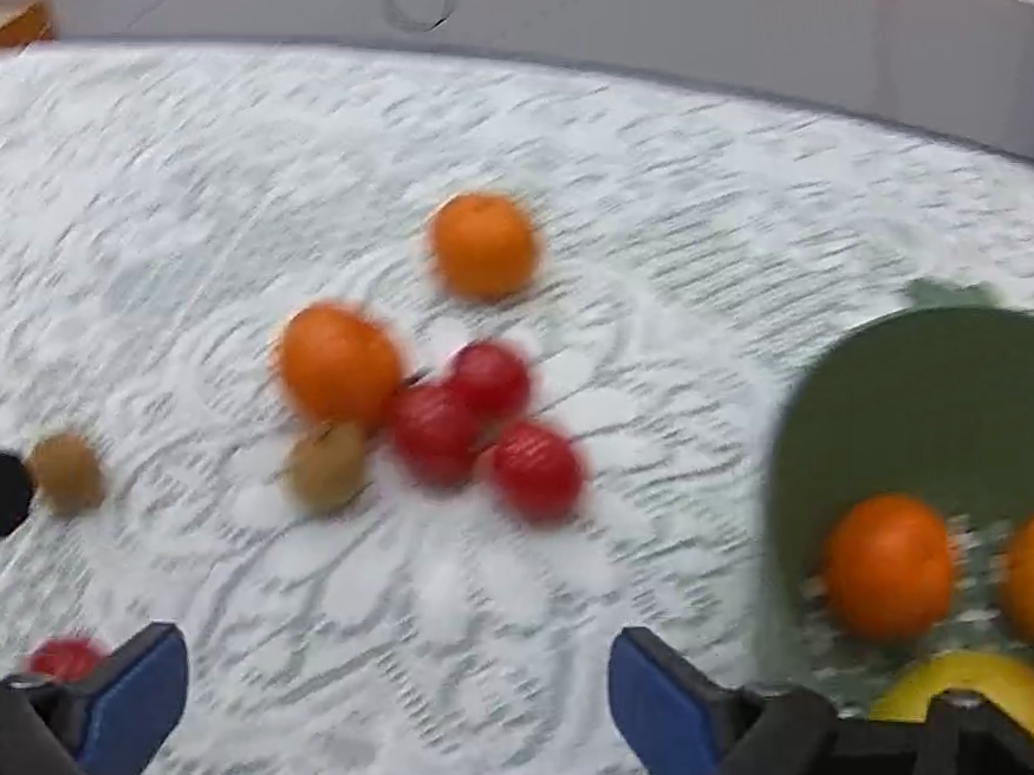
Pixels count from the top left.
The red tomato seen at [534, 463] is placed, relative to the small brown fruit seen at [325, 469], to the right in this shot.
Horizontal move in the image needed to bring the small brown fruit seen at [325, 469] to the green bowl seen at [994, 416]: right.
